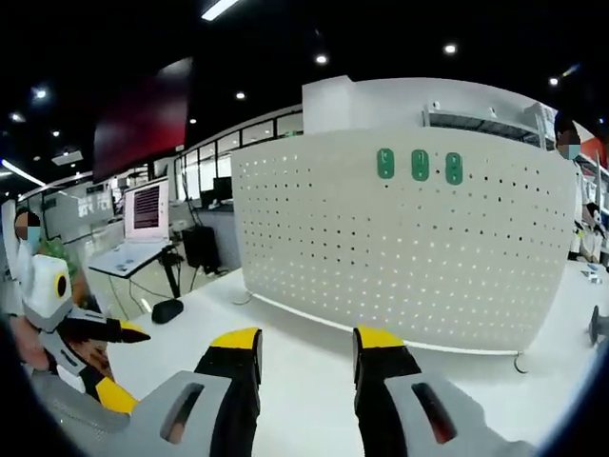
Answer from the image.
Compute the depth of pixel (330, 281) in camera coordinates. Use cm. 36.7
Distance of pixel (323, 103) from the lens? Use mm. 2340
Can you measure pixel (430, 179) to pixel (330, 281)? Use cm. 24.6
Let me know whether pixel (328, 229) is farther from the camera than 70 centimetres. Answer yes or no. No
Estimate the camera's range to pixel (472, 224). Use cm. 21.3
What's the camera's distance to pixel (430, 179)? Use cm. 23.3
